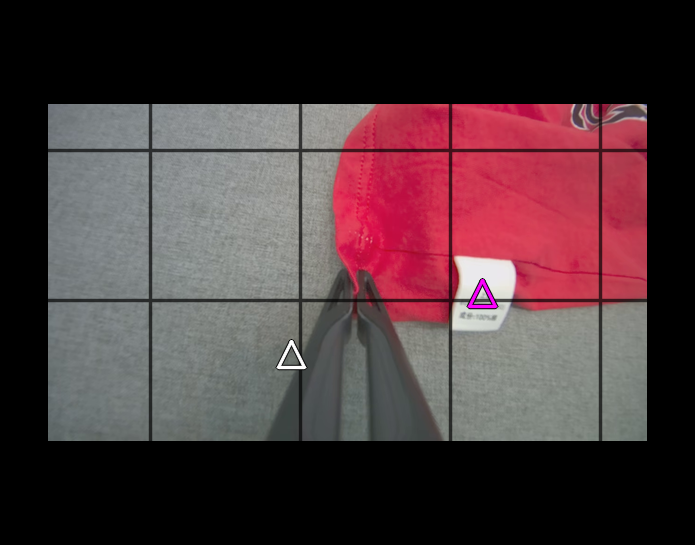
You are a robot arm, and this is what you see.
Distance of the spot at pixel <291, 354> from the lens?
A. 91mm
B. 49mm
A.
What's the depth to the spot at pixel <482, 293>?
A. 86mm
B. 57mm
A.
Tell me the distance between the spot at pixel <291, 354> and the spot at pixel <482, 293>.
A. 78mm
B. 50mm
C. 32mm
A.
